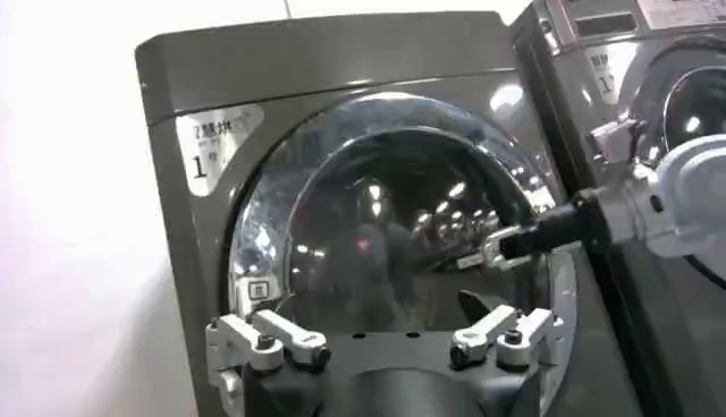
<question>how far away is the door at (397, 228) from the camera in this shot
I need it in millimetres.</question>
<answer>About 571 millimetres from the camera.</answer>
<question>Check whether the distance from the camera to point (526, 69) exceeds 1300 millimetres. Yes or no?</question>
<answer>no</answer>
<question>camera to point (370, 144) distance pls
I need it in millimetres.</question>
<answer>It's roughly 561 millimetres from the lens.</answer>
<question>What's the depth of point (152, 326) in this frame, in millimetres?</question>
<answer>I'd say 1102 millimetres.</answer>
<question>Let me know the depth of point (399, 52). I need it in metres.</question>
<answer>Roughly 0.657 metres from the viewpoint.</answer>
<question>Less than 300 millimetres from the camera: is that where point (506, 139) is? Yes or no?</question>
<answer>no</answer>
